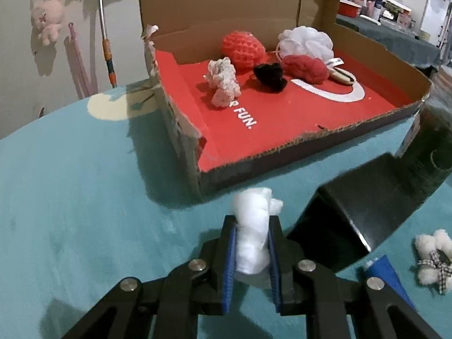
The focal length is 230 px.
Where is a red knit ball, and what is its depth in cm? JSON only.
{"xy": [243, 50], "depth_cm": 28.5}
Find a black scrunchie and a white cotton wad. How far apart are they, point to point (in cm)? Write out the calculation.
Black scrunchie: at (269, 77), depth ≈ 26.3 cm
White cotton wad: at (254, 223), depth ≈ 10.6 cm
Gap in the image plane ≈ 13.7 cm
Depth gap = 26.3 - 10.6 = 15.7 cm
Distance = sqrt(gap in the image plane^2 + depth gap^2) = sqrt(13.7^2 + 15.7^2) = 20.8 cm
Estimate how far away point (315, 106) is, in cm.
26.4
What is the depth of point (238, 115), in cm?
23.8
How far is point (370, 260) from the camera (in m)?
0.133
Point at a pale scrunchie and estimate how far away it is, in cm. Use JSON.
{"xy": [223, 83], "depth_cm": 22.4}
